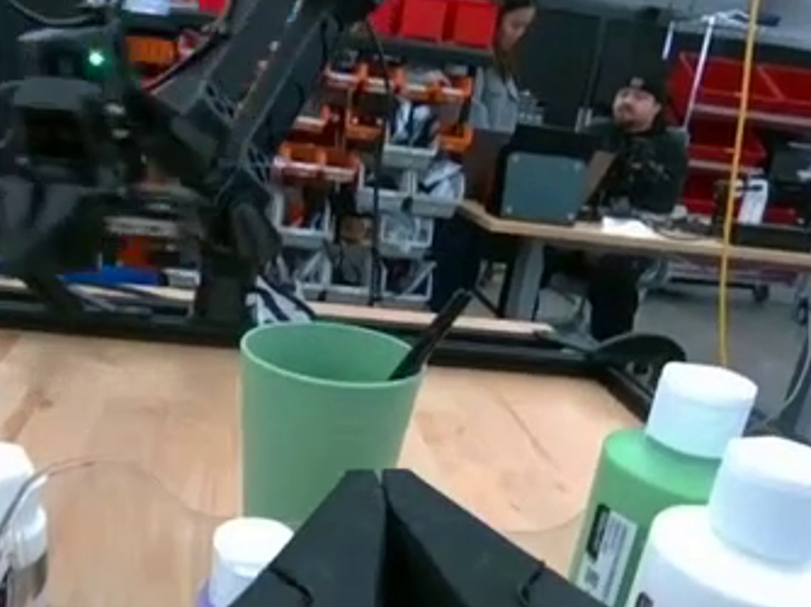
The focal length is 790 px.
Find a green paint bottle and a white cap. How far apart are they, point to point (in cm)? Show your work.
Green paint bottle: at (661, 460), depth ≈ 24.7 cm
White cap: at (778, 491), depth ≈ 19.4 cm
Difference across the image ≈ 0.5 cm
Depth difference = 24.7 − 19.4 = 5.3 cm
Distance = √(difference across the image² + depth difference²) = √(0.5² + 5.3²) = 5.3 cm
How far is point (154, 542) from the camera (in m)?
0.42
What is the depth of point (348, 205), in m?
2.23
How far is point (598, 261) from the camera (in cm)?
246.2
